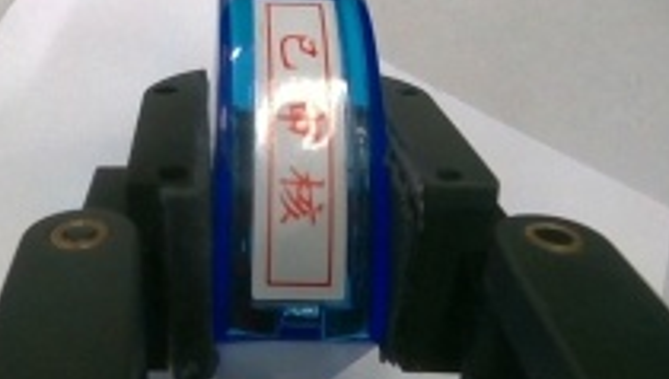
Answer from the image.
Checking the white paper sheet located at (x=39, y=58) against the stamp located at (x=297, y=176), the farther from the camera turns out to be the white paper sheet.
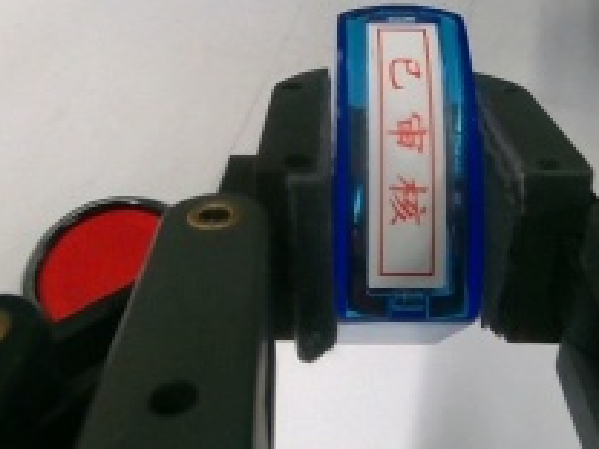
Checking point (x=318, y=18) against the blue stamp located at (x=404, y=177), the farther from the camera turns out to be point (x=318, y=18).
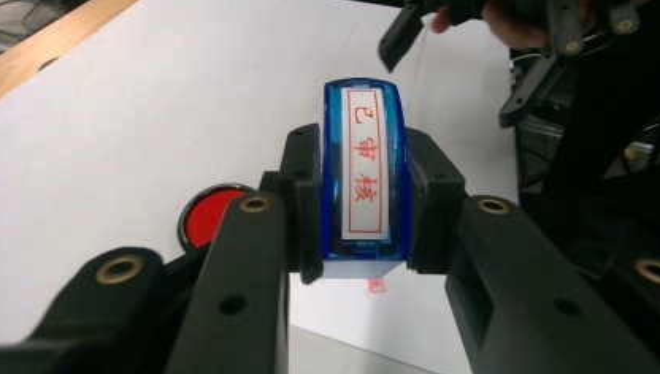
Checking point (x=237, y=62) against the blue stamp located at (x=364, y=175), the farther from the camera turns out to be point (x=237, y=62).
